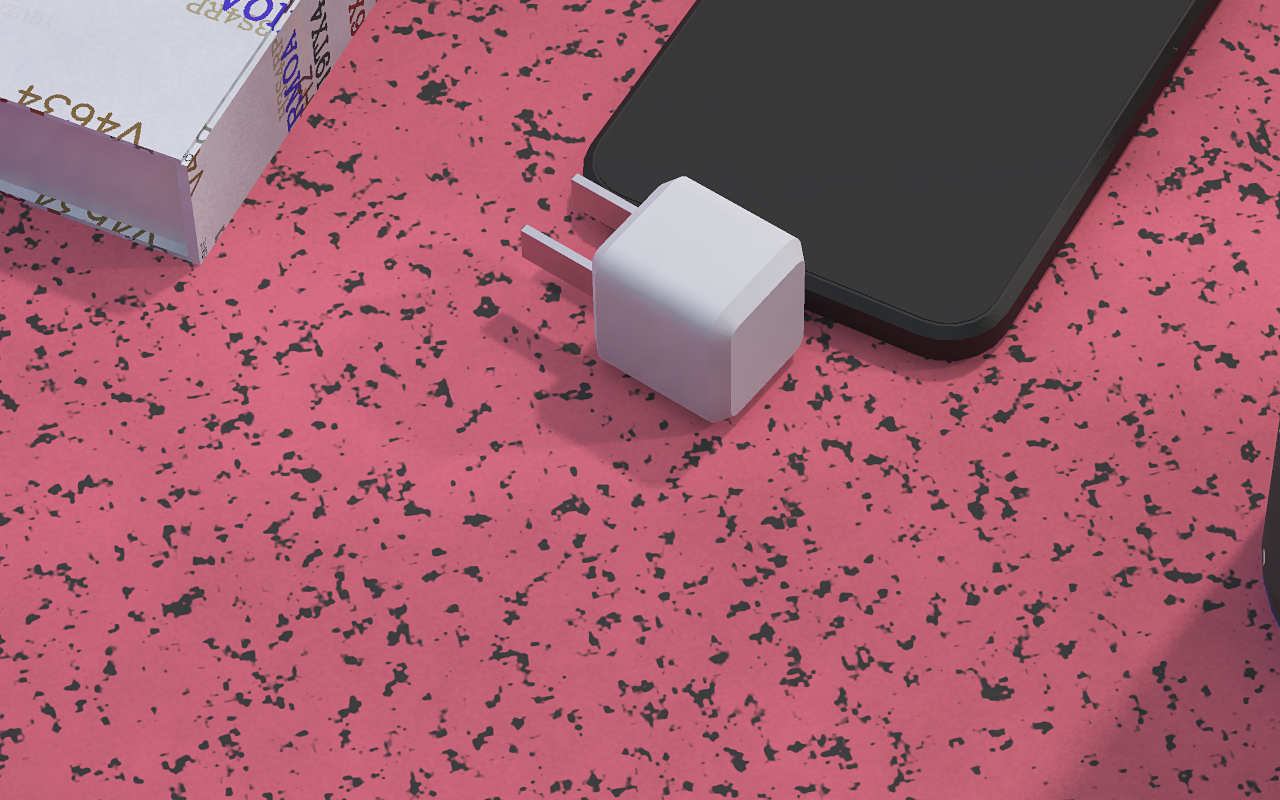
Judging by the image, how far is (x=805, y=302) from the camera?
2.440 ft

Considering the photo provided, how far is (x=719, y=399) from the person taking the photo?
726 millimetres

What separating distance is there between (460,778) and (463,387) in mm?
72

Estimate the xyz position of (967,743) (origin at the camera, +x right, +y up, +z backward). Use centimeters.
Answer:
(4.7, -4.9, -69.7)

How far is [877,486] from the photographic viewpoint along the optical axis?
0.726 meters

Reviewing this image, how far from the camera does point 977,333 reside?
2.411ft

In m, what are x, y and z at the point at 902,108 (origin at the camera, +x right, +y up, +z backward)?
(0.041, 0.046, -0.761)

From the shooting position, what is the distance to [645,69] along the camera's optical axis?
2.525 feet

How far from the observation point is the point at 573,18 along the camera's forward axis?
30.92 inches

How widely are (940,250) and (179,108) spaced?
119 millimetres

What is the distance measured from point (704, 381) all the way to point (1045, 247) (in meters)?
0.061

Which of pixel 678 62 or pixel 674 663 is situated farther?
pixel 678 62

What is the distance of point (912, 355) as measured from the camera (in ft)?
2.431

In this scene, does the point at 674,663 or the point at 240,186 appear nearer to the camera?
the point at 674,663

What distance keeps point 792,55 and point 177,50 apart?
9.8cm

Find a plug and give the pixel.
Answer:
(685, 292)

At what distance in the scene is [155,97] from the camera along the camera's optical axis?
74.3 centimetres
